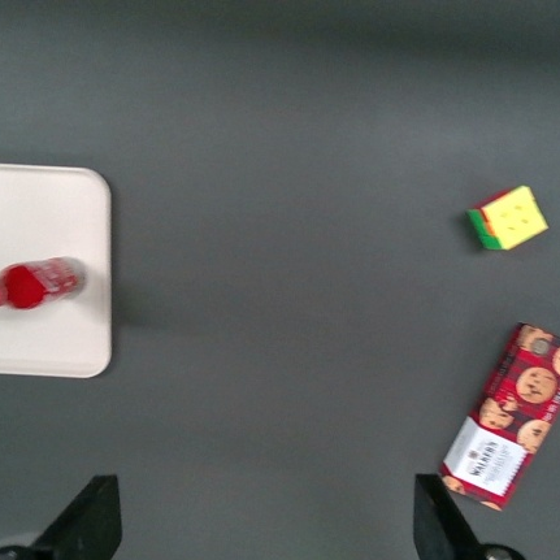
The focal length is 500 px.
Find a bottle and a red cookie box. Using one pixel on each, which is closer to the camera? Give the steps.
Bottle: pixel (29, 285), depth ≈ 51.7 cm
Red cookie box: pixel (508, 425), depth ≈ 64.3 cm
Comparison: 51.7 < 64.3
Closer: bottle
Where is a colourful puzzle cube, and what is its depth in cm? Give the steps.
Position in the image: (508, 220)
Opposite edges: (496, 197), (519, 242)
Span in pixels = sqrt((519 - 496)^2 + (242 - 197)^2) = 51 px
Real span ≈ 6.0 cm
Distance = focal length * real span / span in pixels = 500 * 6.0 / 51 = 58.8 cm
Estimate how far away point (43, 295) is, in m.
0.528
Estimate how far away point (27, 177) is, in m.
0.619
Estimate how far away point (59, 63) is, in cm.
59.8
